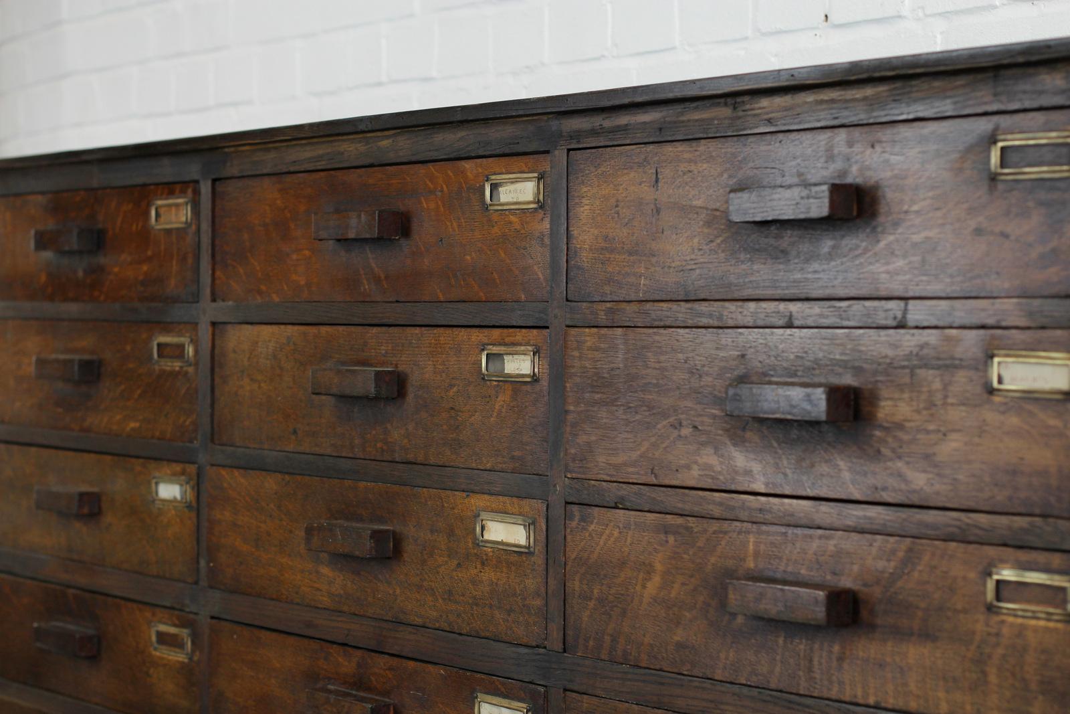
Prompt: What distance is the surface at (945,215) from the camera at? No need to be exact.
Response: 1.6 meters

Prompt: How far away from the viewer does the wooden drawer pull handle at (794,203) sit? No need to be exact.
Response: 1.6 meters

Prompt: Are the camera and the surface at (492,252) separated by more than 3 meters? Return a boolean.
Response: false

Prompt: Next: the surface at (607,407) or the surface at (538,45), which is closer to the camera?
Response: the surface at (607,407)

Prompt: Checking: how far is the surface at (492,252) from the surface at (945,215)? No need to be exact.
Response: 0.5 meters

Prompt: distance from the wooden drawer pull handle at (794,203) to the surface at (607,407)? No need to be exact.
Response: 0.3 meters

